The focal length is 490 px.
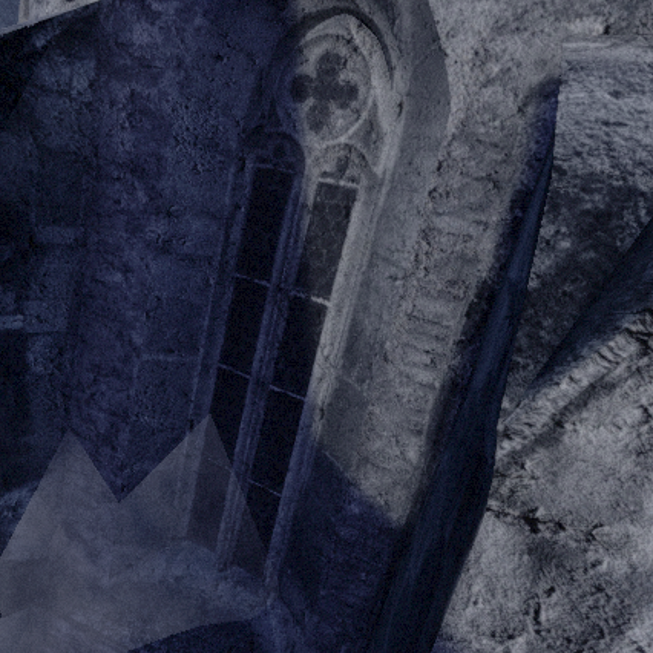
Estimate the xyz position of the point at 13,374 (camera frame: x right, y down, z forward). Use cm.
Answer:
(-179, 28, 272)

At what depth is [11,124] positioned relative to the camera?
2346mm

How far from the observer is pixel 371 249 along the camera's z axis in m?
2.51

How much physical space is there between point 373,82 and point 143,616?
347cm

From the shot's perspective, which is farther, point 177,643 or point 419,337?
point 177,643

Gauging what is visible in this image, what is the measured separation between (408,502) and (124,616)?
2.11 m

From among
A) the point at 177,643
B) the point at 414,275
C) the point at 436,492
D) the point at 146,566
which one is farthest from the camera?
the point at 146,566

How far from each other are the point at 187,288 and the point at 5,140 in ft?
3.62

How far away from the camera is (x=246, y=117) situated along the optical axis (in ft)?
8.68

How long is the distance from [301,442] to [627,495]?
6.59ft

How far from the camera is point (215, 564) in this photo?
323 centimetres

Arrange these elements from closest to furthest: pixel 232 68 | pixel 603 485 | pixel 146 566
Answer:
pixel 603 485 < pixel 232 68 < pixel 146 566

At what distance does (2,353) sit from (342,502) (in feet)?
6.69

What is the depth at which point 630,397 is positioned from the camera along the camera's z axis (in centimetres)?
102

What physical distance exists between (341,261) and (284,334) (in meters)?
0.54

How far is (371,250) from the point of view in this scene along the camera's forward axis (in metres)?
2.51

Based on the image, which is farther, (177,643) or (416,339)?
(177,643)

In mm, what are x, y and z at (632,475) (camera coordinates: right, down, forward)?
(650, 321, 1053)

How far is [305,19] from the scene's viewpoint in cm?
250

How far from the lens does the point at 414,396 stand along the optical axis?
2.39m

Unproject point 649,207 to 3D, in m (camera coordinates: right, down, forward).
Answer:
(0.89, -0.33, 1.41)

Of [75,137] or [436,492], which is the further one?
[75,137]

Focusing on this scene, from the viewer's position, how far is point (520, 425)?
106 cm
